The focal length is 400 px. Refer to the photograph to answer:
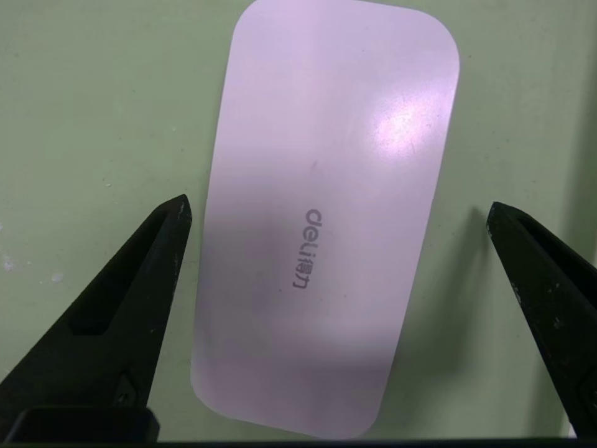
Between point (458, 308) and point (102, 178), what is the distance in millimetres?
134

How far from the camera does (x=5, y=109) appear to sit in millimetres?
144

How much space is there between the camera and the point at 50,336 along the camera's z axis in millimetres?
73

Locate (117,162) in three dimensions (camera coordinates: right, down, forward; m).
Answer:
(-0.064, -0.021, 0.143)

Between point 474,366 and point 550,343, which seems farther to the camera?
point 474,366

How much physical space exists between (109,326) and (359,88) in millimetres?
78

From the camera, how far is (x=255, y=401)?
0.12 meters

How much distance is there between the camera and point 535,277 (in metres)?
0.09

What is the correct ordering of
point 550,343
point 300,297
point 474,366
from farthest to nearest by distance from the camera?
point 474,366 > point 300,297 > point 550,343

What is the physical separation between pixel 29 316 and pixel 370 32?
161mm

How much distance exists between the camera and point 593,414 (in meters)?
0.07

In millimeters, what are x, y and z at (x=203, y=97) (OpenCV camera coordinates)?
(-32, -42, 134)

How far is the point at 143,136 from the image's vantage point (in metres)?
0.14

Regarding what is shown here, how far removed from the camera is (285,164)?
0.342 ft

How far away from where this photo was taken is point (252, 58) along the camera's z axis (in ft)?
0.34

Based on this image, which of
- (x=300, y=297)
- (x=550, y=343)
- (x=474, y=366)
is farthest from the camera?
(x=474, y=366)

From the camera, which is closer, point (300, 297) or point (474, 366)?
point (300, 297)

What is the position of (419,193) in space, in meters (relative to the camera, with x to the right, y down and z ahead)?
(0.031, -0.008, 0.103)

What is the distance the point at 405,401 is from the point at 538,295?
0.07 m

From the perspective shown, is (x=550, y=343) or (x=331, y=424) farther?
(x=331, y=424)

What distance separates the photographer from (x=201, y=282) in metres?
0.11

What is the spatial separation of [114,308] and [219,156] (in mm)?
46

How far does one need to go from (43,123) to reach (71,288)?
0.06 m
